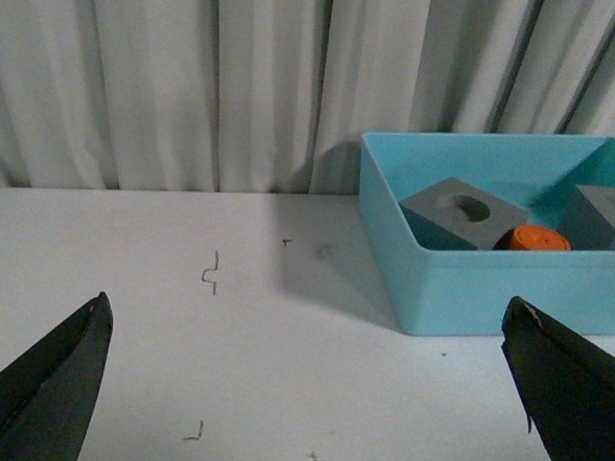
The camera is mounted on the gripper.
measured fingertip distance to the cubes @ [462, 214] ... 16.2 in
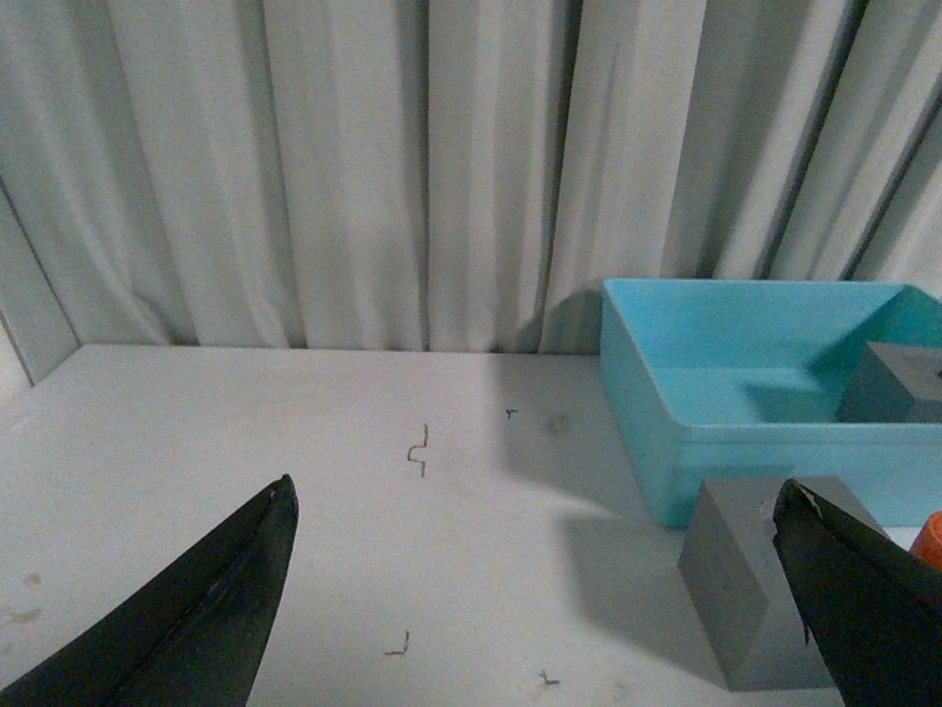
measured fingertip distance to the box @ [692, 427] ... 11.8 in
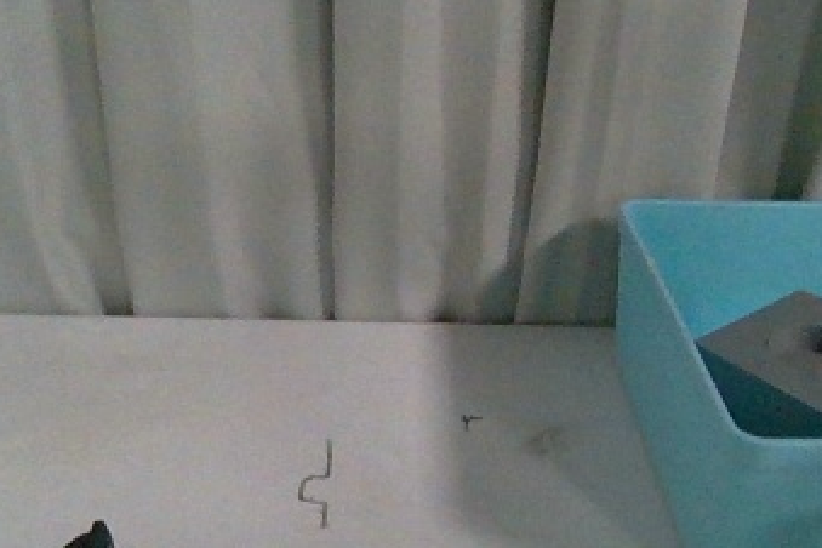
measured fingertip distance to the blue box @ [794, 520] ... 13.2 in
